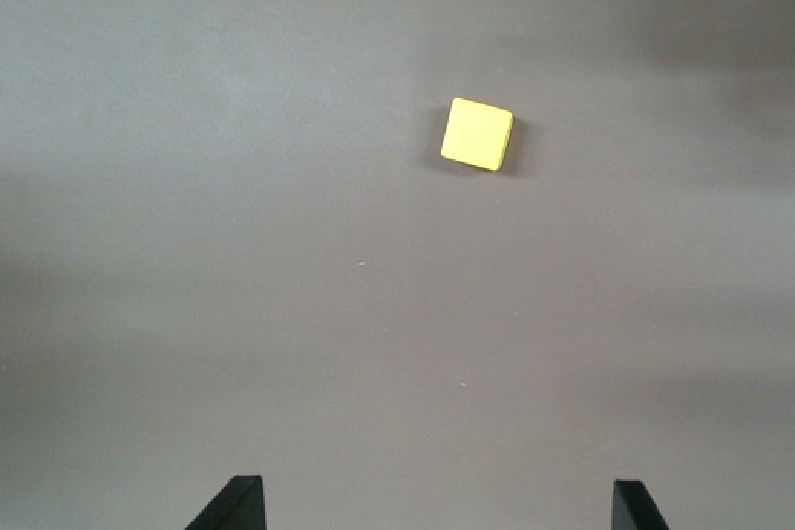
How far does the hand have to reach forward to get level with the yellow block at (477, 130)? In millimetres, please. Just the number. 342
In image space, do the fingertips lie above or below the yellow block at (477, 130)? below
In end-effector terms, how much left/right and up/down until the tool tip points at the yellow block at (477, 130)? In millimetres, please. right 9, up 143
